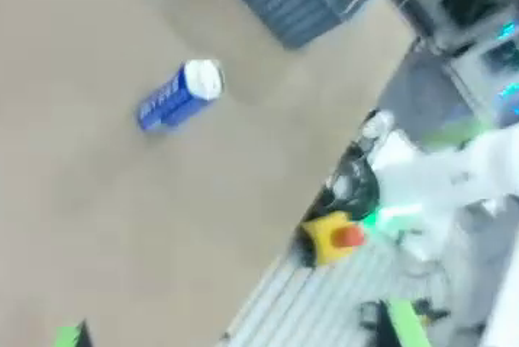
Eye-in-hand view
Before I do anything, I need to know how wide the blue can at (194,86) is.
4 centimetres
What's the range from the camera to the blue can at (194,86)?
53 centimetres
